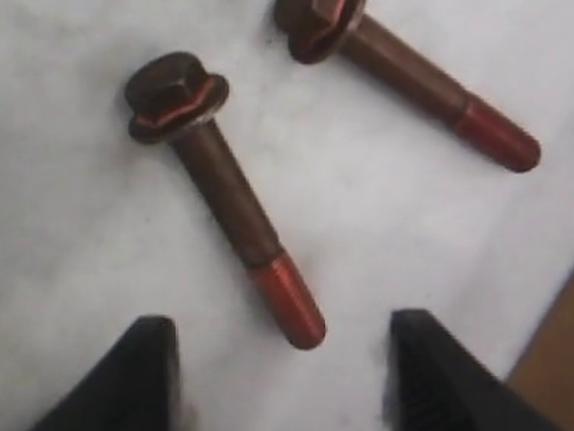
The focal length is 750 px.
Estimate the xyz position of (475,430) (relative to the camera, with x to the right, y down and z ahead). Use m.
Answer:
(0.020, 0.023, 0.084)

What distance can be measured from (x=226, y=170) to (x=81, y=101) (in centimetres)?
3.1

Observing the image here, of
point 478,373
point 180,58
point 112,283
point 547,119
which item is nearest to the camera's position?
point 478,373

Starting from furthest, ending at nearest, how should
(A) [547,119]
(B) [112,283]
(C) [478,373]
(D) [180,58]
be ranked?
(A) [547,119]
(B) [112,283]
(D) [180,58]
(C) [478,373]

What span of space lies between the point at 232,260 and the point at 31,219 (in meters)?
0.044

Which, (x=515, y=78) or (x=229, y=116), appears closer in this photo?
(x=229, y=116)

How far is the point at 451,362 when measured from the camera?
0.099 meters

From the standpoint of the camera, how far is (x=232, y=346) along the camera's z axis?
17.5 centimetres

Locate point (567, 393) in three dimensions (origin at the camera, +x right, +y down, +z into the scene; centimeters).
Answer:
(6.9, 4.4, 19.1)

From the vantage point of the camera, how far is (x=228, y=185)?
148mm

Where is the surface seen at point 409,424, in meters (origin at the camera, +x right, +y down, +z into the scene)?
(0.017, 0.029, 0.109)

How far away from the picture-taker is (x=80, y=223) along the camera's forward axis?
0.152 metres

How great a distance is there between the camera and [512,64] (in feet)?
0.565

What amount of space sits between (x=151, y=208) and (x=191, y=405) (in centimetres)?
5.0

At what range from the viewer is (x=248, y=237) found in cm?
15.4

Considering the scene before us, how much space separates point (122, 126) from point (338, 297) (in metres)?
0.067

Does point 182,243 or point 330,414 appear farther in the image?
point 330,414

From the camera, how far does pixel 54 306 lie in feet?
0.513

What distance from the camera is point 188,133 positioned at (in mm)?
139

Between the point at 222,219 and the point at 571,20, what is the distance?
0.308 feet

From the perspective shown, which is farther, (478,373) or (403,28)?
(403,28)

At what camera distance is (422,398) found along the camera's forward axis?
10.2 cm
